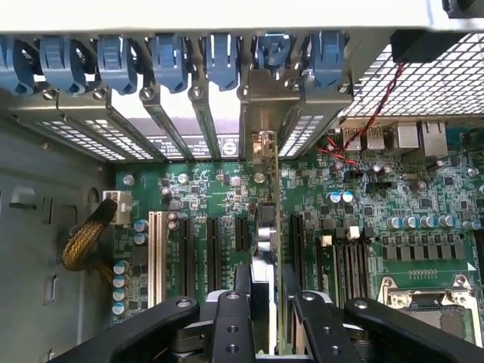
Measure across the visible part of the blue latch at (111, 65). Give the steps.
Real span ≈ 1.3 cm
Edges: (98, 68), (134, 62)
Span in pixels = √((134 − 98)² + (68 − 62)²) = 36 px
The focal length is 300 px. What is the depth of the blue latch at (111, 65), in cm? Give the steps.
Depth = focal length × real span / span in pixels = 300 × 1.3 / 36 = 10.8 cm
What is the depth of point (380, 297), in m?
0.22
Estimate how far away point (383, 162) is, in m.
0.23
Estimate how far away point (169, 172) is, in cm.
23.0
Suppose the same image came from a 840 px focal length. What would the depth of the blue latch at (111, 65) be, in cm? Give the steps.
Depth = focal length × real span / span in pixels = 840 × 1.3 / 36 = 30.3 cm
